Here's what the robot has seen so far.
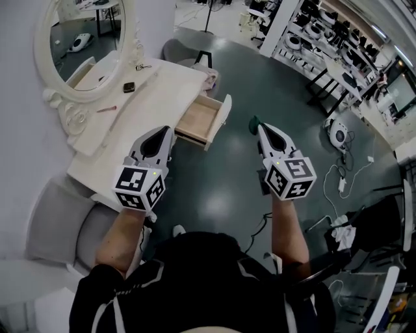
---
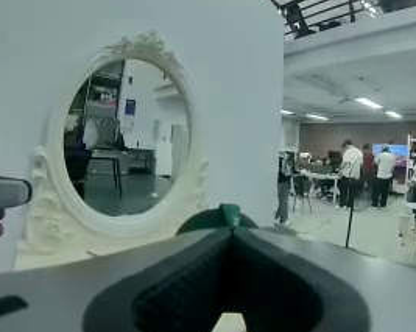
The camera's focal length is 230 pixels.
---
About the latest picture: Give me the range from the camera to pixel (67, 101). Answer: 64.9cm
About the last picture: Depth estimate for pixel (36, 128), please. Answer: 61.7cm
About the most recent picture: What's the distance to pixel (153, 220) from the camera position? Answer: 87.3cm
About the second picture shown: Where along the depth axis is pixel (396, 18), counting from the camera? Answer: 176.8cm
